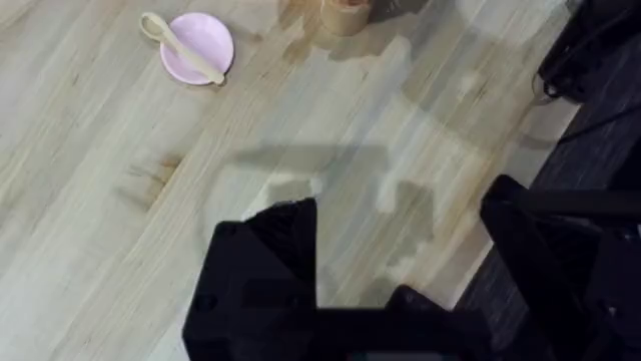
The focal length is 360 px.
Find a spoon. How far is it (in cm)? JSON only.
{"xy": [154, 26], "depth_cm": 40.2}
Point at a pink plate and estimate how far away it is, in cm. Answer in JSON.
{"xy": [201, 31], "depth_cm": 40.8}
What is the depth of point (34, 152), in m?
0.40
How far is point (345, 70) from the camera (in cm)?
42.5
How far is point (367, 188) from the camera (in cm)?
42.7
